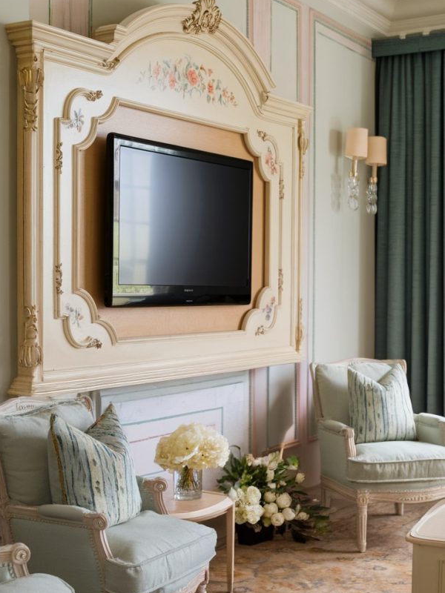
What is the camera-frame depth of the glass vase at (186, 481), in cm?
344.1
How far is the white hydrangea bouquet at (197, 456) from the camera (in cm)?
338.5
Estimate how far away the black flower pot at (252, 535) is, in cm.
425.0
